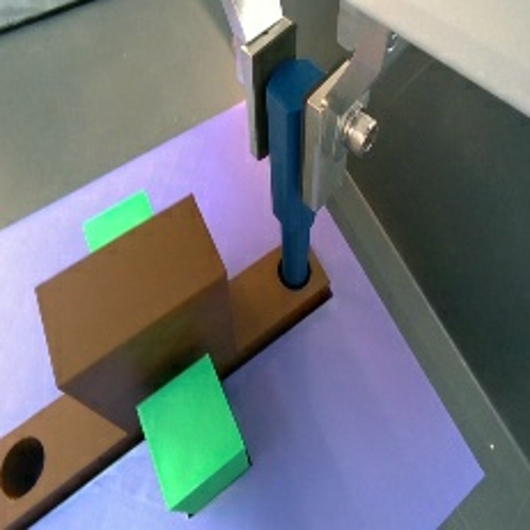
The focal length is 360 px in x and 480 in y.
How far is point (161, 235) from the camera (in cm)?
13.2
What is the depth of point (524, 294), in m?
0.212
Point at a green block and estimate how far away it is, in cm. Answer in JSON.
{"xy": [198, 448], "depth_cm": 13.0}
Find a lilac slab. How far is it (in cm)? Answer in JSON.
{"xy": [343, 427], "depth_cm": 18.3}
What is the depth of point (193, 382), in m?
0.139
